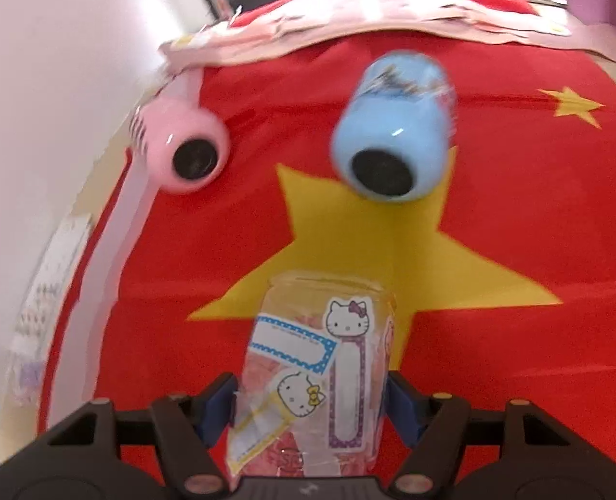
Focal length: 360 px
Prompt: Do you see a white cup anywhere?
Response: no

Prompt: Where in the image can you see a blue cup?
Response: (396, 139)

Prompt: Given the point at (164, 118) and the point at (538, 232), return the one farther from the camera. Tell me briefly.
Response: the point at (164, 118)

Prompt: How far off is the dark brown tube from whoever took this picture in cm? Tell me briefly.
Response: I can't spot any dark brown tube.

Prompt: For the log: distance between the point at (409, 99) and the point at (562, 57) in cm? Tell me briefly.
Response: 34.5 centimetres

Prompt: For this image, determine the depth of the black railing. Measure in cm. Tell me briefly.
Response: This photo doesn't show any black railing.

